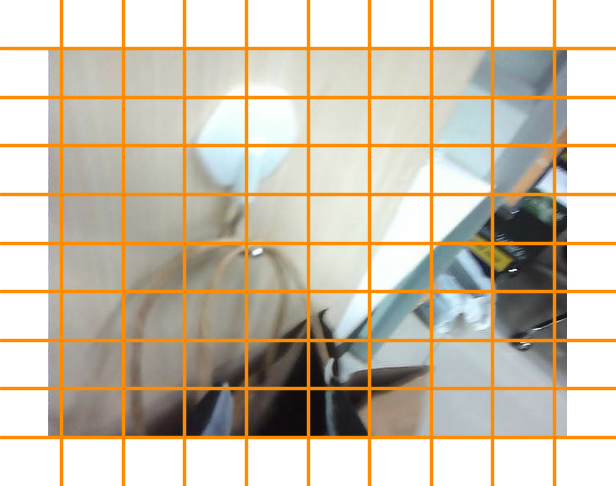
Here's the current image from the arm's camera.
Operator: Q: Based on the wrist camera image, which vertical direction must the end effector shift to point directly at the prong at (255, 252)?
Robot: up
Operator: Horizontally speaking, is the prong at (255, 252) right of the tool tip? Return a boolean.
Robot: false
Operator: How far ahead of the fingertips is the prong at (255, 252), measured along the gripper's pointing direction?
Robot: 5cm
